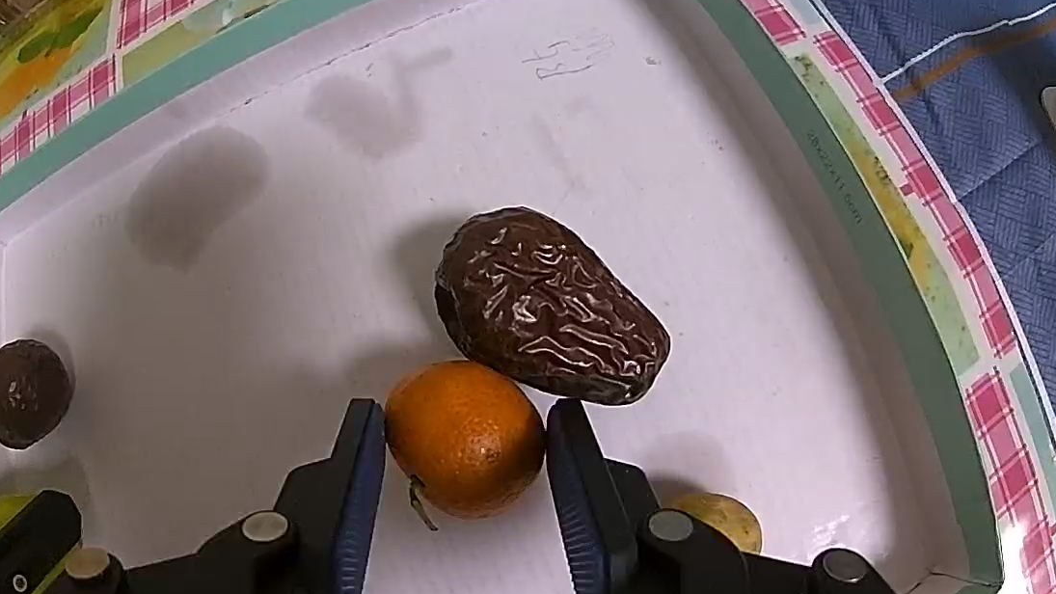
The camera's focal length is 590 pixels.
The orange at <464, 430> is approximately three centimetres in width.
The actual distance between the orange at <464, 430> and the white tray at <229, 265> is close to ten centimetres.
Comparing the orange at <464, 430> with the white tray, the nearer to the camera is the orange.
